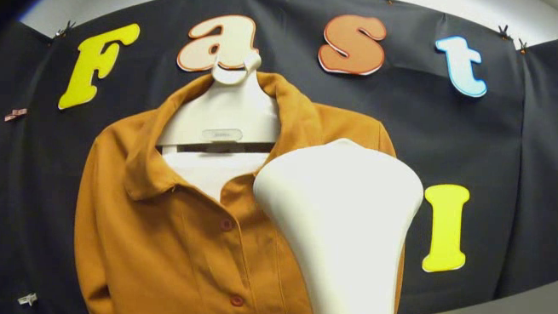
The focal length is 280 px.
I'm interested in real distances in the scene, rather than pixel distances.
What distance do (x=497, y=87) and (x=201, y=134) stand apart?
1.00 meters

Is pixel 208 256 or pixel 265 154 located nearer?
pixel 208 256

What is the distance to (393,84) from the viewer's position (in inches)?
30.07

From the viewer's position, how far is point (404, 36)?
77.6 cm

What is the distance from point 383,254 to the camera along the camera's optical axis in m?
0.11

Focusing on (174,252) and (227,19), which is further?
(227,19)

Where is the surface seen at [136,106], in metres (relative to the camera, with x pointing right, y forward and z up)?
(-0.416, 0.717, 0.181)

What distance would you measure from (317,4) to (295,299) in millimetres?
921

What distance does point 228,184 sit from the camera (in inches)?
11.27

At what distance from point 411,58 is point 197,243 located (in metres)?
0.83

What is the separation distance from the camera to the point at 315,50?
768mm

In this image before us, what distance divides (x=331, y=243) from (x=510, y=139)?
1030 mm

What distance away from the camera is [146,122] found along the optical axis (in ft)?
1.03

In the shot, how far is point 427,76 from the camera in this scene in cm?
76.5

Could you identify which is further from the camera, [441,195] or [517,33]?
[517,33]

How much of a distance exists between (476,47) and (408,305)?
1.11m

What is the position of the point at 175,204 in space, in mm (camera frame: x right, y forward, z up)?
(-114, 283, -52)

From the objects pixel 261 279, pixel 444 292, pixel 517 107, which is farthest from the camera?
pixel 517 107

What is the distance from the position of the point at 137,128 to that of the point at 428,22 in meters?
0.98

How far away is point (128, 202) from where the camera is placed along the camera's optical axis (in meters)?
0.29

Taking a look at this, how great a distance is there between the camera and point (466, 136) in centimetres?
75.2

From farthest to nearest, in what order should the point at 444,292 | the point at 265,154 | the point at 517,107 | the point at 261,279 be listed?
the point at 517,107
the point at 444,292
the point at 265,154
the point at 261,279

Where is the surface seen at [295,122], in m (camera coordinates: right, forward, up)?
(0.016, 0.292, 0.041)
